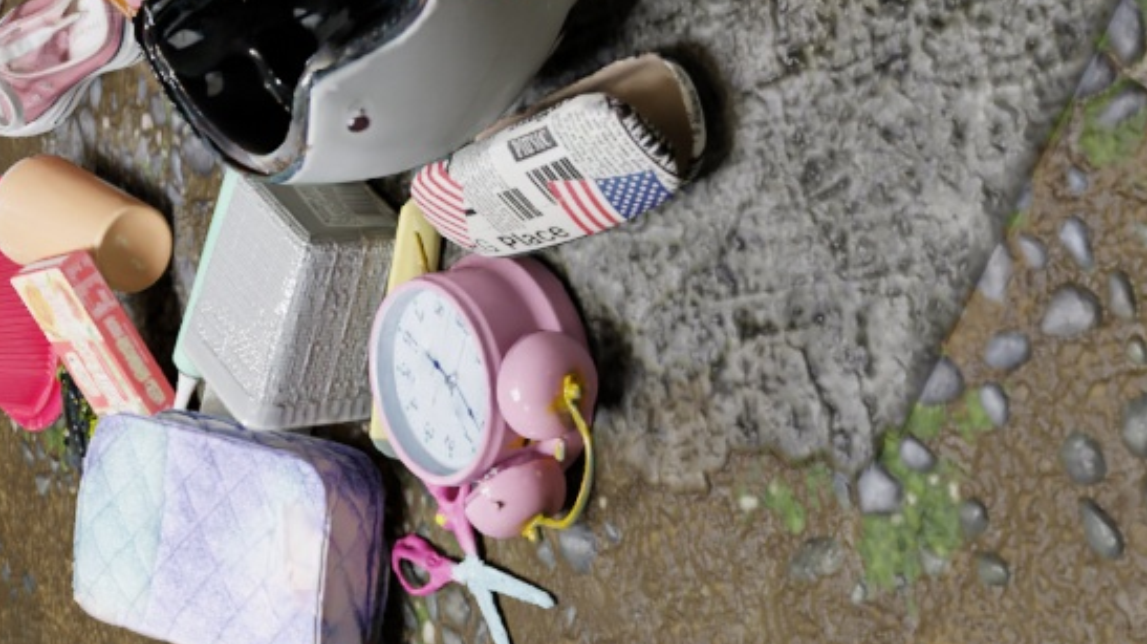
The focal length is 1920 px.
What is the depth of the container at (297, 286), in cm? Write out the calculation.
Edges: (279, 185), (279, 431)
Physical span across the view ≈ 13.2 cm
Span in pixels = 431 - 185 = 246 px
Depth = focal length × physical span / span in pixels = 1920 × 13.2 / 246 = 103.0 cm
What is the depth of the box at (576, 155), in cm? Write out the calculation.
Edges: (438, 234), (700, 97)
Physical span across the view ≈ 13.2 cm
Span in pixels = √((700 - 438)² + (234 - 97)²) = 296 px
Depth = focal length × physical span / span in pixels = 1920 × 13.2 / 296 = 85.6 cm
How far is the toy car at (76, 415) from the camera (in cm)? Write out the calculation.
Edges: (67, 370), (79, 471)
Physical span across the view ≈ 7.0 cm
Span in pixels = √((79 - 67)² + (471 - 370)²) = 102 px
Depth = focal length × physical span / span in pixels = 1920 × 7.0 / 102 = 131.8 cm
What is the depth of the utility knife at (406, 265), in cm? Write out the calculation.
Edges: (423, 214), (377, 449)
Physical span across the view ≈ 12.4 cm
Span in pixels = √((423 - 377)² + (449 - 214)²) = 239 px
Depth = focal length × physical span / span in pixels = 1920 × 12.4 / 239 = 99.6 cm
